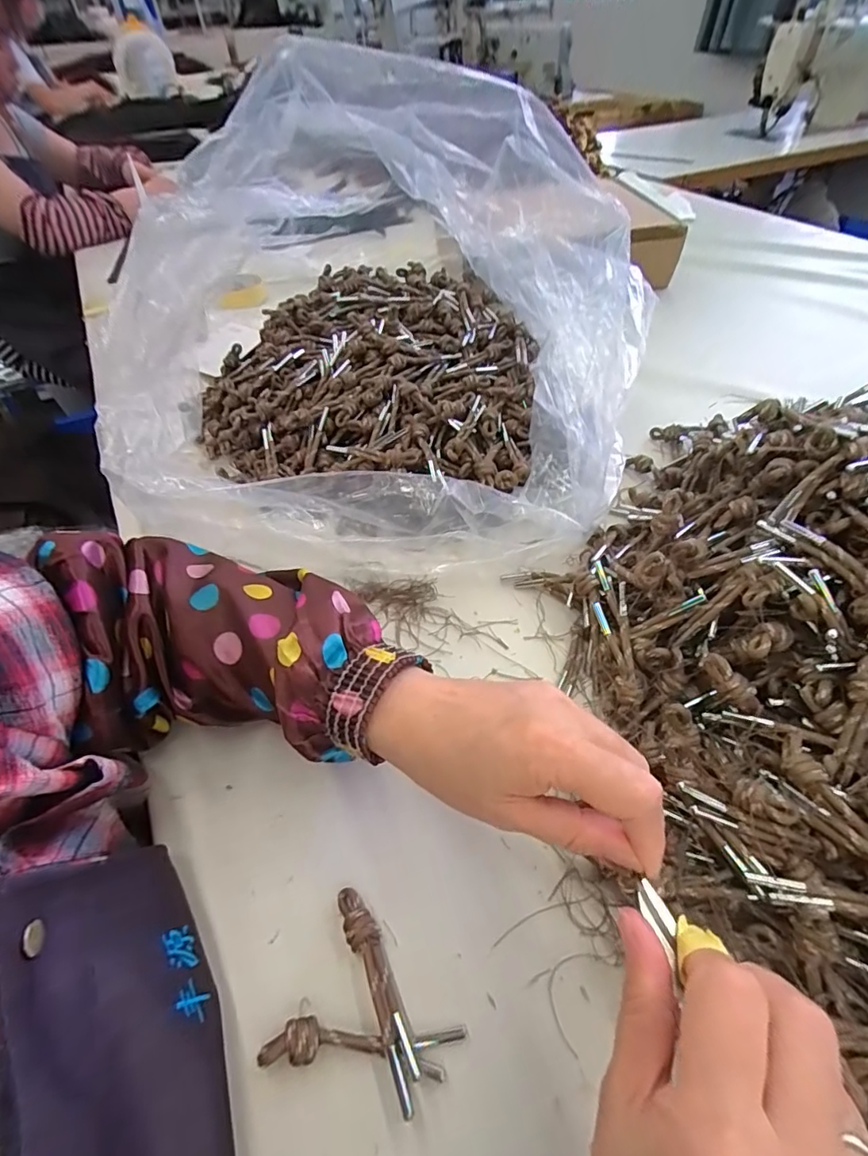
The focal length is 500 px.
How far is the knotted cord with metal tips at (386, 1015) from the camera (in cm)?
24.3
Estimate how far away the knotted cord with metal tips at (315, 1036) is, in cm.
22.8
